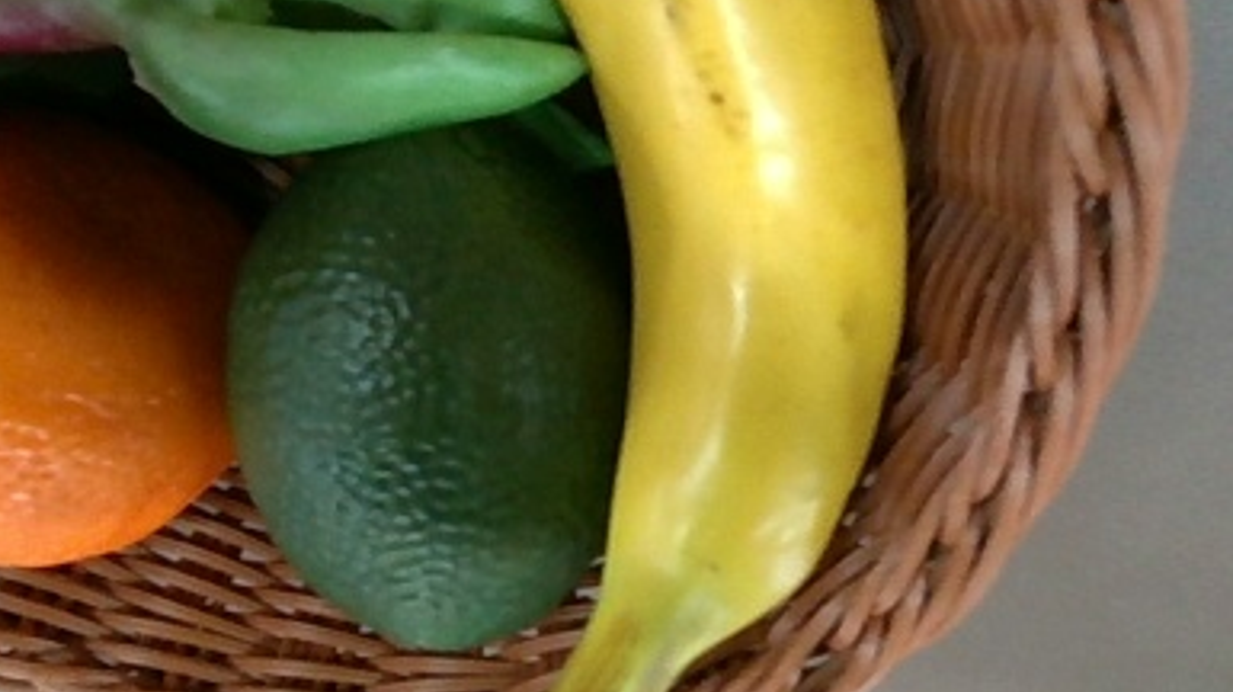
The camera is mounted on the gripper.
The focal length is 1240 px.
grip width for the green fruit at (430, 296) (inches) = 2.2
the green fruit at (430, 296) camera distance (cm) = 16.6
